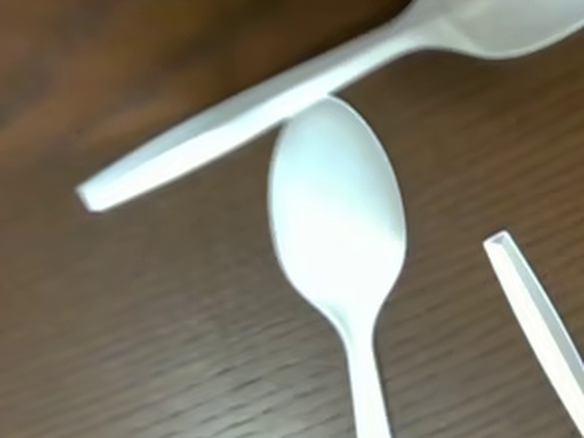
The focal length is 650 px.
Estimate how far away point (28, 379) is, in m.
0.191
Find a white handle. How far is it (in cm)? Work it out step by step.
Location: (222, 128)
Edge pixels: (83, 198), (416, 32)
Apparent size = √((416 - 83)² + (198 - 32)²) = 372 px
Real size ≈ 10.3 cm
Depth = focal length × real size / apparent size = 650 × 10.3 / 372 = 18.0 cm
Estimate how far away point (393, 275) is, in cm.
18.9
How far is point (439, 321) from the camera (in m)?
0.195
